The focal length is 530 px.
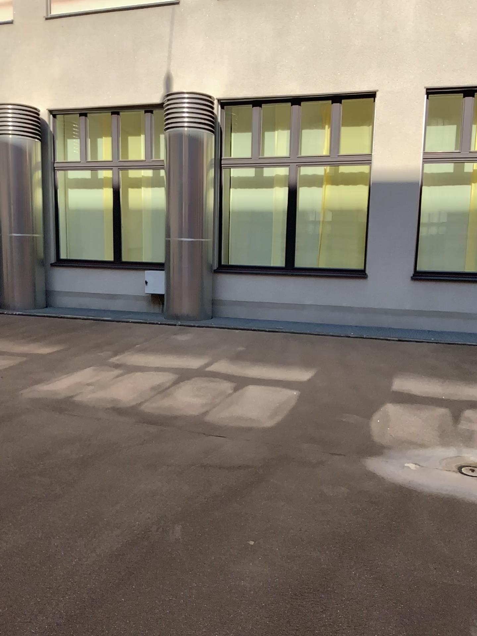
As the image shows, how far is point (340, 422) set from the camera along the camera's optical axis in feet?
14.2

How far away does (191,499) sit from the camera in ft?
9.82

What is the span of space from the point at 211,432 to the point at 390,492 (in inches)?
55.5

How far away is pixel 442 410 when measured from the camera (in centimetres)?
456

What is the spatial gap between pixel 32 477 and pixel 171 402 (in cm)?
163

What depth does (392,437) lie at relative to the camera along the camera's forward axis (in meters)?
4.05

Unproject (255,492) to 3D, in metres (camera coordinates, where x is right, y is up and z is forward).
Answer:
(0.10, -1.03, 3.12)

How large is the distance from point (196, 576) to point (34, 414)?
2.46 m

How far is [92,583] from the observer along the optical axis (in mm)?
2227

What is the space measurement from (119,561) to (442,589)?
1.41 meters

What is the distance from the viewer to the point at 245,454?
3.67 meters

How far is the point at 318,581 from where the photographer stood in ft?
7.54

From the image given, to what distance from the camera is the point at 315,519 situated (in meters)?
2.83

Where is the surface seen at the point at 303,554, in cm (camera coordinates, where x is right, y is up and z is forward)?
(30, -112, 250)

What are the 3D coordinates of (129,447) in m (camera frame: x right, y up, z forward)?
(-0.77, -0.91, 3.69)

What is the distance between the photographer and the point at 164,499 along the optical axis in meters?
2.98
